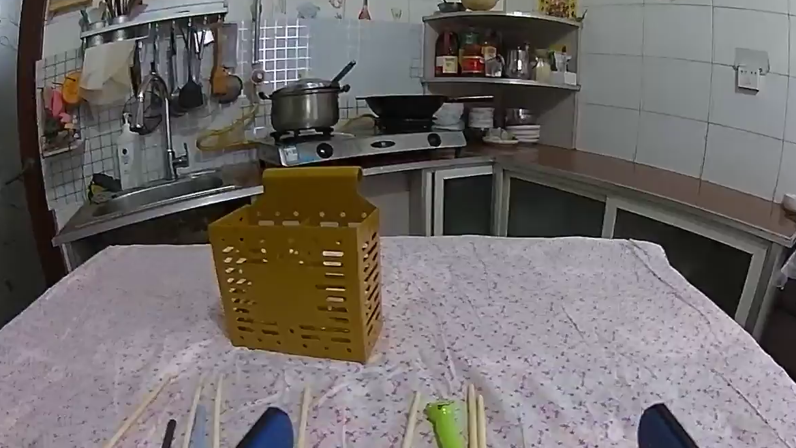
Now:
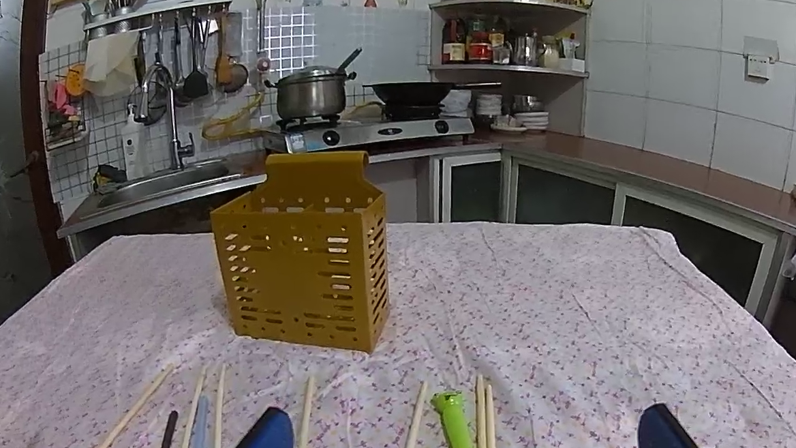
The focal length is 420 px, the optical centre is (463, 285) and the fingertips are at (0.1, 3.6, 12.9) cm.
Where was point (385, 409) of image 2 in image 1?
[379, 418]
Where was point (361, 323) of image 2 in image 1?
[355, 335]
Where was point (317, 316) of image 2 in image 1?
[313, 327]
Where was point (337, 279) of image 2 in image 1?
[332, 291]
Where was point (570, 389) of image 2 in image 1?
[559, 399]
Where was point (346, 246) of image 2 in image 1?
[341, 260]
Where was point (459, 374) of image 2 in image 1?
[451, 384]
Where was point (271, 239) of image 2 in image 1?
[267, 251]
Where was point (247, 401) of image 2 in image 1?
[244, 410]
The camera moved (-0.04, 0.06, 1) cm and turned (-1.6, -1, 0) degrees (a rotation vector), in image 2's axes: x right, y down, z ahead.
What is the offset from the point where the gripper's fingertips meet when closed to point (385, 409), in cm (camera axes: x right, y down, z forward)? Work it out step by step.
In image 1: (379, 418)
Lens distortion: small
Corrected for the turn = (379, 418) rotated by (1.6, 1, 0) degrees = (387, 405)
Parallax in y = 405 - 409 = -4 px, too small to triangulate
Depth ≈ 30.5 cm
Right of the camera ≈ -5.9 cm
Down from the camera ≈ 9.4 cm
From the fingertips = (right, down, depth) - fingertips = (-5.9, 9.4, 30.5) - (0.1, 3.6, 12.9) = (-6.0, 5.8, 17.6) cm
If I closed now, would that point be between the fingertips? no
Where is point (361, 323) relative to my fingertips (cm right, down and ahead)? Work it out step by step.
In image 1: (355, 335)
Lens distortion: small
Corrected for the turn = (355, 335) rotated by (1.6, 1, 0) degrees = (363, 323)
Parallax in x = 363 - 361 = 2 px, too small to triangulate
Depth ≈ 35.9 cm
Right of the camera ≈ -8.9 cm
Down from the camera ≈ 3.3 cm
From the fingertips = (right, down, depth) - fingertips = (-8.9, 3.3, 35.9) - (0.1, 3.6, 12.9) = (-9.0, -0.3, 23.0) cm
If I closed now, would that point be between the fingertips? no
